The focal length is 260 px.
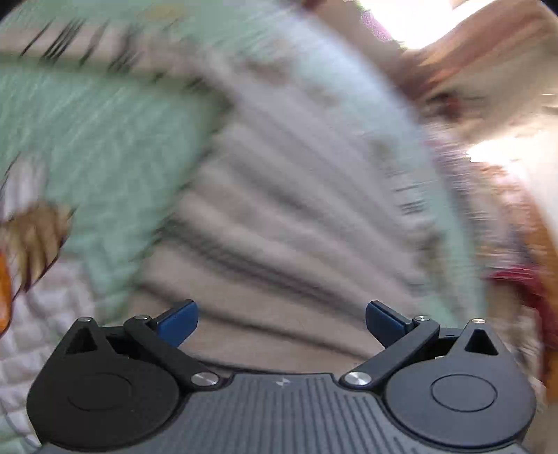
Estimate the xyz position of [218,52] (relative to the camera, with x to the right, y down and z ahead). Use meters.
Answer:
(-0.094, -0.284, 0.309)

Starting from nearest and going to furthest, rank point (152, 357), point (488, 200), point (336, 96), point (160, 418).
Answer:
point (160, 418) < point (152, 357) < point (336, 96) < point (488, 200)

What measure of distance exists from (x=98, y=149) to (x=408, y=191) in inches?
21.96

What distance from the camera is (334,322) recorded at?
0.229 metres

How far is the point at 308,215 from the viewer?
0.877 ft

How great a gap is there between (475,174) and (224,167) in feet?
4.936

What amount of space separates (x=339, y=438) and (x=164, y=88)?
0.322m

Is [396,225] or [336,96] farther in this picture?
[336,96]

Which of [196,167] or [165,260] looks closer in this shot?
[165,260]

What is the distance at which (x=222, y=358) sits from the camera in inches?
6.24

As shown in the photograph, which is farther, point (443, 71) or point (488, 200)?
point (443, 71)

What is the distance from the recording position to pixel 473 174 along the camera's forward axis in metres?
1.135

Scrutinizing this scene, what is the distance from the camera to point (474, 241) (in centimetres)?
94.3

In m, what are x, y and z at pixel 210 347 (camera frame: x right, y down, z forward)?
(-0.046, 0.069, 0.156)

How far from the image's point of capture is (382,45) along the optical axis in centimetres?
171.0

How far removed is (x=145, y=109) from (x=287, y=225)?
0.186m

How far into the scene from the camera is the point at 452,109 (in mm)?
1789

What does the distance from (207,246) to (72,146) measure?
146mm

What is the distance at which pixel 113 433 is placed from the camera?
0.112 feet

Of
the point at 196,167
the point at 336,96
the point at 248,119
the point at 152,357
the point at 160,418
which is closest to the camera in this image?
the point at 160,418

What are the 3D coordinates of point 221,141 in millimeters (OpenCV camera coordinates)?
(-57, -96, 234)

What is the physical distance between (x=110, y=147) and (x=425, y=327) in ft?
0.806

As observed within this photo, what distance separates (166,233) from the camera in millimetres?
165
